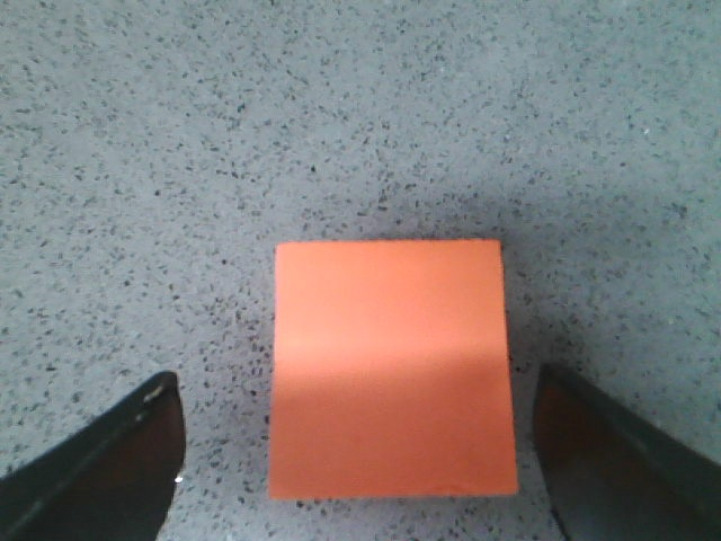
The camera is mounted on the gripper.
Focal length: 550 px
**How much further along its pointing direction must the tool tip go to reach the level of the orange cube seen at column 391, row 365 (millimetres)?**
22

